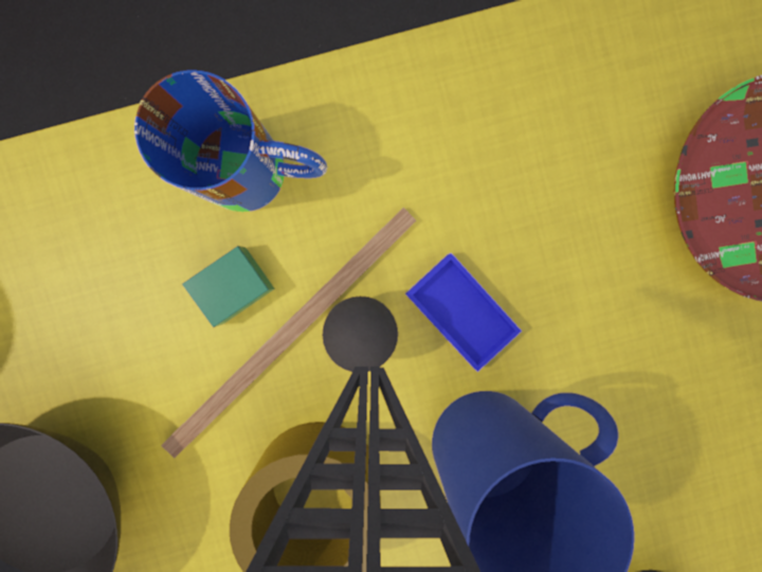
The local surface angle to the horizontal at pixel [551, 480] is 90 deg.
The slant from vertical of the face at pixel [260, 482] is 90 deg.
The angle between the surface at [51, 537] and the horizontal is 0 deg.
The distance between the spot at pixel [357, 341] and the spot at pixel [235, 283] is 0.110 m.
